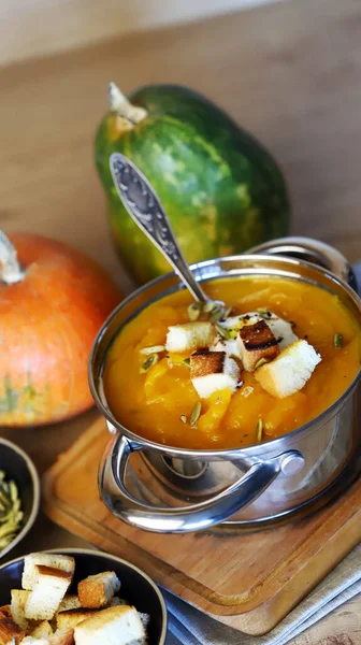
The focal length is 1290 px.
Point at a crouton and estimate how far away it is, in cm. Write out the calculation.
Position in the image: (288, 370)
Edge pixels: (264, 389), (314, 349)
Size in pixels = sqrt((314 - 264)^2 + (389 - 349)^2) = 64 px
True size ≈ 3.5 cm
Distance = focal length * true size / size in pixels = 1290 * 3.5 / 64 = 70.5 cm
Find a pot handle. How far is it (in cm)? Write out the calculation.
Position in the image: (190, 512)
Edge pixels: (102, 497), (302, 467)
Size in pixels = sqrt((302 - 102)^2 + (497 - 467)^2) = 202 px
True size ≈ 10.9 cm
Distance = focal length * true size / size in pixels = 1290 * 10.9 / 202 = 69.6 cm
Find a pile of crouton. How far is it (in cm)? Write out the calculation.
Position in the image: (244, 353)
Edge pixels: (164, 345), (319, 361)
Size in pixels = sqrt((319 - 164)^2 + (361 - 345)^2) = 156 px
True size ≈ 8.8 cm
Distance = focal length * true size / size in pixels = 1290 * 8.8 / 156 = 72.8 cm
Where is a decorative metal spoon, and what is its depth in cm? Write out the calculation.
Position in the image: (153, 220)
Edge pixels: (112, 155), (210, 307)
Size in pixels = sqrt((210 - 112)^2 + (307 - 155)^2) = 181 px
True size ≈ 11.5 cm
Distance = focal length * true size / size in pixels = 1290 * 11.5 / 181 = 82.0 cm
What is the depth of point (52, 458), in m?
0.886
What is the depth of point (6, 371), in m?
0.868
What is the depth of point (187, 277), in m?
0.817
